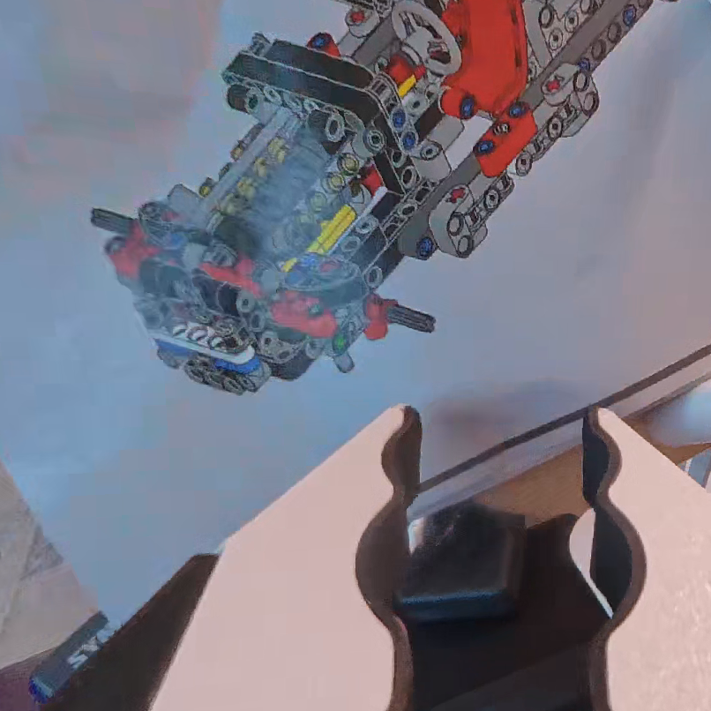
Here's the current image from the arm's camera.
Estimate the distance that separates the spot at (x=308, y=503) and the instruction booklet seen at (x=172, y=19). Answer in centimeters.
Looks like 10.8 cm.
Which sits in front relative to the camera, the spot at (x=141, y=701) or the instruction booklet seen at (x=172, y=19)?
the spot at (x=141, y=701)
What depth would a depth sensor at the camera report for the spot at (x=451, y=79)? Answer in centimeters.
16.1 cm.
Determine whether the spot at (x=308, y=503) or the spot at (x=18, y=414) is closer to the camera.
The spot at (x=308, y=503) sits closer.
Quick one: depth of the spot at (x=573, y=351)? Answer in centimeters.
Somewhere near 16.3 cm.
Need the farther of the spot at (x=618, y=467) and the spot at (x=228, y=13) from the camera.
The spot at (x=228, y=13) is deeper.
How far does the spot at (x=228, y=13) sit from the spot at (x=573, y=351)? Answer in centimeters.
approx 9.9 cm
